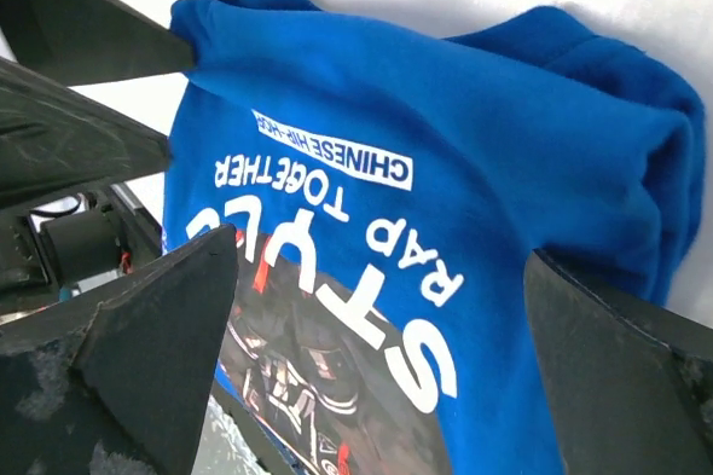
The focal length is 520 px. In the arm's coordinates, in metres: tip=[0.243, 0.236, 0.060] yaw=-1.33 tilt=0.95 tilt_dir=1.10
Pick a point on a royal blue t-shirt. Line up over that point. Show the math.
Royal blue t-shirt: pixel (401, 155)
Spot straight below the gripper: (429, 234)
Gap right in the picture ≈ -0.014 m
Gap up in the picture ≈ 0.023 m
Picture right, in the arm's axes = (cos(yaw), sin(yaw)) = (cos(-1.33), sin(-1.33)) = (0.238, -0.971)
Picture up, in the arm's axes = (-sin(yaw), cos(yaw)) = (0.971, 0.238)
Move = gap right × picture right + gap up × picture up = -0.014 × (0.238, -0.971) + 0.023 × (0.971, 0.238) = (0.019, 0.019) m
Target = tip + move = (0.243, 0.236) + (0.019, 0.019) = (0.262, 0.255) m
Distance to move = √(0.019² + 0.019²) = 0.027 m
Lined up already (within 0.02 m)? 0.027 ≥ 0.02, so no
